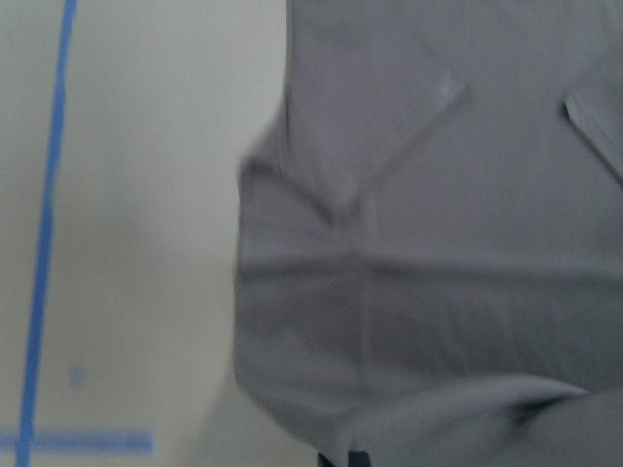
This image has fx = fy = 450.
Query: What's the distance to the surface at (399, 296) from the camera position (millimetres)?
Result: 378 millimetres
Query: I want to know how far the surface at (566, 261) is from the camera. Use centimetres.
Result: 39.6 centimetres
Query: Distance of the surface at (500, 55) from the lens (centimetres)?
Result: 40.9 centimetres
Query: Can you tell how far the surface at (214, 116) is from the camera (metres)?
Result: 0.373 metres
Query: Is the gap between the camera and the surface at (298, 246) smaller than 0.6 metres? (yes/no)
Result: yes
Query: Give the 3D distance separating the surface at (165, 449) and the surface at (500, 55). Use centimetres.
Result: 43.6 centimetres
